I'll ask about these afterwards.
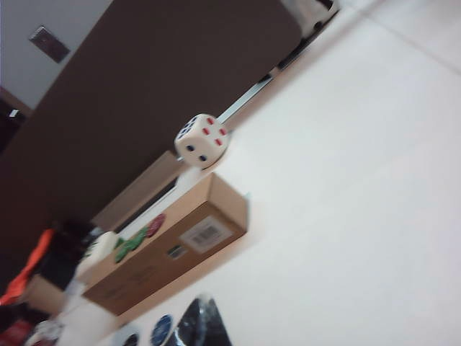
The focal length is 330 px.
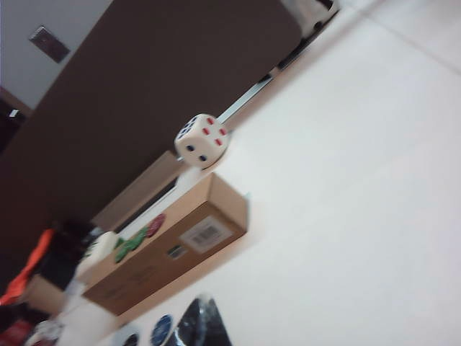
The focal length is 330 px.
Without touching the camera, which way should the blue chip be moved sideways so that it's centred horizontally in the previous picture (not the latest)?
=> Right
